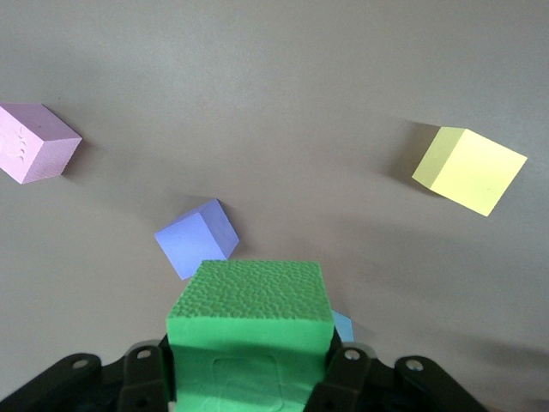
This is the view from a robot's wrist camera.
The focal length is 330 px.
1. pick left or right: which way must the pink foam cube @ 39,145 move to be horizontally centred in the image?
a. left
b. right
b.
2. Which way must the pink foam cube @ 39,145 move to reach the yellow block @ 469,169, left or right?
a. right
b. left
a.
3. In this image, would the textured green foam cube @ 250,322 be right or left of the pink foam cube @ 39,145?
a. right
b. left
a.
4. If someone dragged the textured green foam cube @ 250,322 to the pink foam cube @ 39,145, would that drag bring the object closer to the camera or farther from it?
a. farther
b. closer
a.
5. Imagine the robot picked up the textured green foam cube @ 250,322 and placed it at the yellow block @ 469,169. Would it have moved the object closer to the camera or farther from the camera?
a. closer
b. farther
b.
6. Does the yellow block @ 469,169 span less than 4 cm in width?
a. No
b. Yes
a.
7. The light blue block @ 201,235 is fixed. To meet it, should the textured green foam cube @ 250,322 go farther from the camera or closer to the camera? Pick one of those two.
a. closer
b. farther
b.
